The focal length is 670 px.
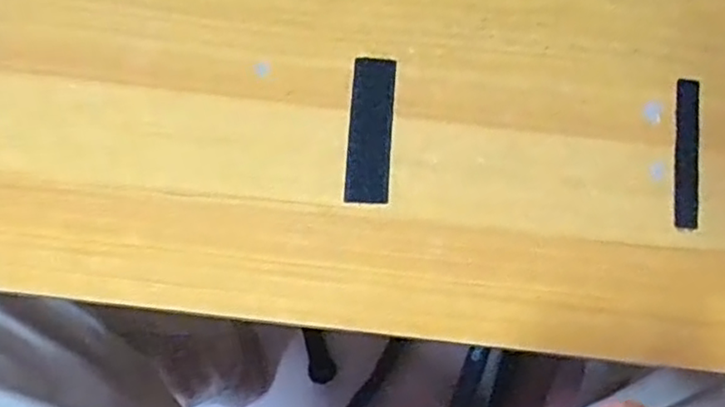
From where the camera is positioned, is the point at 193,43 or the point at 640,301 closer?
the point at 640,301

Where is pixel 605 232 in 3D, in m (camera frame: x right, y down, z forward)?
(0.108, 0.013, 0.297)

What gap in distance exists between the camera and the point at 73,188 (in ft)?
0.980

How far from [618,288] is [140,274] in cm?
20.7

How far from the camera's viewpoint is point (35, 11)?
0.314 metres

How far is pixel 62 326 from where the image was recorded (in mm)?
361

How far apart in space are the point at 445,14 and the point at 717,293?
17.6 centimetres

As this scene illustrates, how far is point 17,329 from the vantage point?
34.1 cm

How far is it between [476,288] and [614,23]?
0.150m

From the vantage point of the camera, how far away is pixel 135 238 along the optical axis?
29.4 cm

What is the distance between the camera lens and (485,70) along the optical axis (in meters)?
0.317

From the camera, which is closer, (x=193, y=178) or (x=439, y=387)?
(x=193, y=178)

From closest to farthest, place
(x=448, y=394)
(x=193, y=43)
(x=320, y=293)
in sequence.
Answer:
(x=320, y=293)
(x=193, y=43)
(x=448, y=394)

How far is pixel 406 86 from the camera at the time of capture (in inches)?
12.17

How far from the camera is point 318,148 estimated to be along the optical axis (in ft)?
0.991

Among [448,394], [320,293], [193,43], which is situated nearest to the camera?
[320,293]

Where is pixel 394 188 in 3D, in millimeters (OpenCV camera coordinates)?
(14, -7, 296)

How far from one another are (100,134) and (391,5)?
0.490 ft

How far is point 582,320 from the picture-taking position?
0.284 meters

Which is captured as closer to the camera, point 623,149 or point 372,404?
point 623,149

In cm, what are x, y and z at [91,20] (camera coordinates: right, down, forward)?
(-12.9, -8.8, 31.8)

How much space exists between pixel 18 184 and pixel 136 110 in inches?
2.39

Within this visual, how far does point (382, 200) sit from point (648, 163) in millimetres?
122
